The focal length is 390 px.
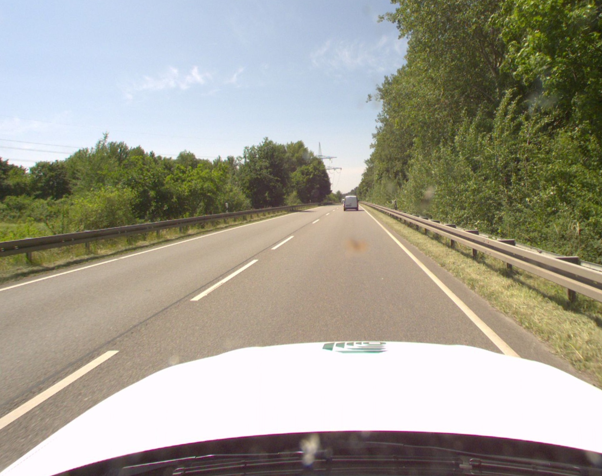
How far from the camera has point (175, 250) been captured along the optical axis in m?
12.4

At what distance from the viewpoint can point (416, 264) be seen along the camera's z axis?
8537mm

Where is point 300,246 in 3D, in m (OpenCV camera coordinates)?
(0.07, 0.23, 12.54)

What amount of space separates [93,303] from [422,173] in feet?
85.2

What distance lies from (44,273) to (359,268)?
6720mm

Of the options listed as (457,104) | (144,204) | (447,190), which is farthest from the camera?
(144,204)

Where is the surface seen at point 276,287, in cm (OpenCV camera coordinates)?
(-37, 82, 702)

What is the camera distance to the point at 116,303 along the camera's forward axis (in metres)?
6.27

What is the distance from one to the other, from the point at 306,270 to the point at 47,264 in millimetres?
6394

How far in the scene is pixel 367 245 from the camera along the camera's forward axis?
1214 centimetres

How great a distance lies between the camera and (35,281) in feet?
27.3

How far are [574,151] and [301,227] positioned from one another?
43.5 feet

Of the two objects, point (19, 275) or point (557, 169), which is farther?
point (557, 169)

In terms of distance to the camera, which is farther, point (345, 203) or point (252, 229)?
point (345, 203)

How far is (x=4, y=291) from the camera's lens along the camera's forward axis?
7.53 meters

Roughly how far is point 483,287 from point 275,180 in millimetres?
41996

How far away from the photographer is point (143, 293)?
22.9 ft

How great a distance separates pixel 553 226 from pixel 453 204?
698cm

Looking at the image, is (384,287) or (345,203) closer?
(384,287)

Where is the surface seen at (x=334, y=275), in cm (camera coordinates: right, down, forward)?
(69, 70, 766)

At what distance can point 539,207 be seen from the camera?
1040 cm

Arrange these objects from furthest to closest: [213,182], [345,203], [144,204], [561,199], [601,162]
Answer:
1. [345,203]
2. [213,182]
3. [144,204]
4. [561,199]
5. [601,162]

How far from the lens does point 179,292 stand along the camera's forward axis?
268 inches
